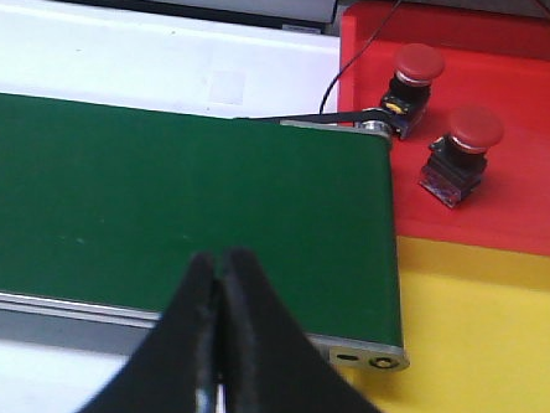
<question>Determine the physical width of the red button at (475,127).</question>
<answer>I'd estimate 0.035 metres.</answer>
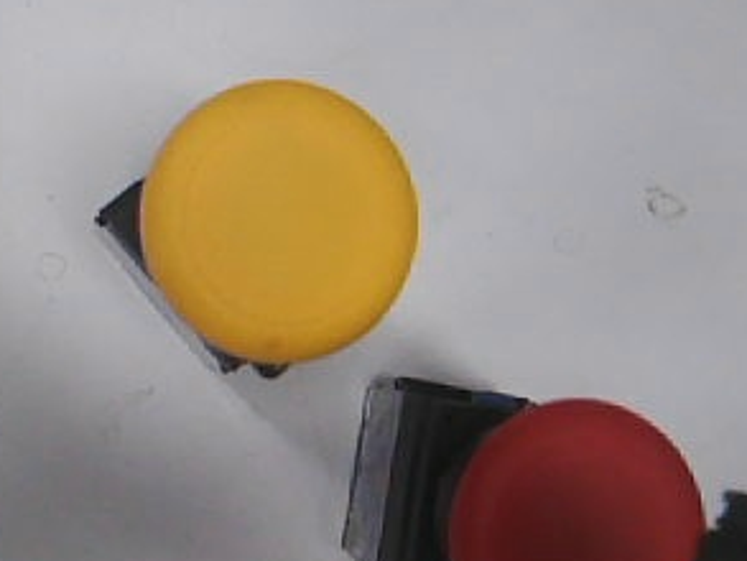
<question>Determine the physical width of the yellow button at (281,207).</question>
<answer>I'd estimate 0.038 metres.</answer>
